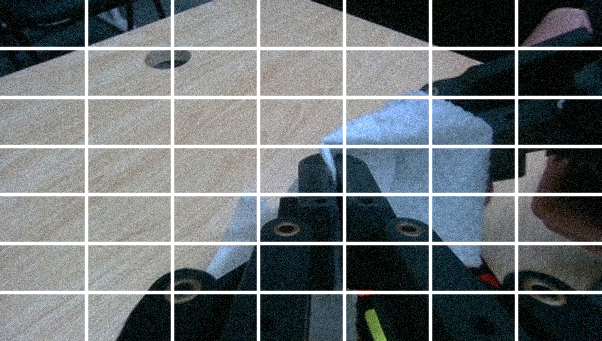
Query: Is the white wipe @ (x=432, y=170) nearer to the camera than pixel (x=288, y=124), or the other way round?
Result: the white wipe @ (x=432, y=170)
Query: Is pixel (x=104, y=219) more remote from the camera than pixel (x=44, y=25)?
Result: no
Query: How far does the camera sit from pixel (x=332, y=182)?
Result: 9.8 centimetres
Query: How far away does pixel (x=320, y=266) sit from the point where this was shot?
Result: 7.9 centimetres
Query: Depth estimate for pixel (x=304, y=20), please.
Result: 42.7 centimetres
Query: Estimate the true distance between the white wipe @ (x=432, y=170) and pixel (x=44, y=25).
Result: 105.2 centimetres
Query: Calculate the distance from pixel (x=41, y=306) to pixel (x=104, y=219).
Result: 5.8 centimetres
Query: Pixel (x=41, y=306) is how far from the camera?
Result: 17.1 centimetres
